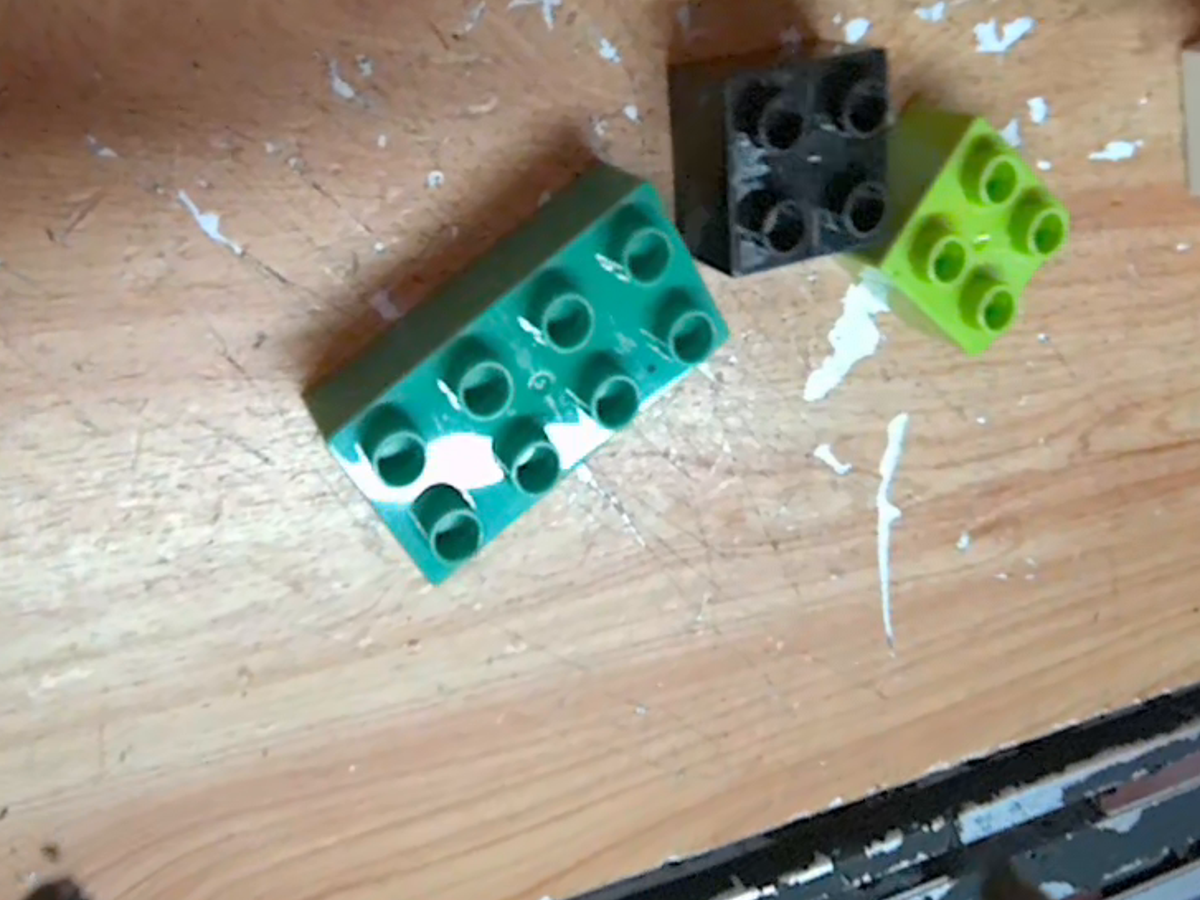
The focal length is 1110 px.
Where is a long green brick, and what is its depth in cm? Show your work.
Position in the image: (520, 367)
Opposite edges: (365, 494), (680, 244)
Size in the image = sqrt((680 - 365)^2 + (494 - 244)^2) = 402 px
Physical size: about 6.1 cm
Distance = focal length * physical size / size in the image = 1110 * 6.1 / 402 = 16.8 cm
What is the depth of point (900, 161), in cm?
20.9
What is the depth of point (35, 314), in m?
0.165
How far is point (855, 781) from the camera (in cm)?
25.7
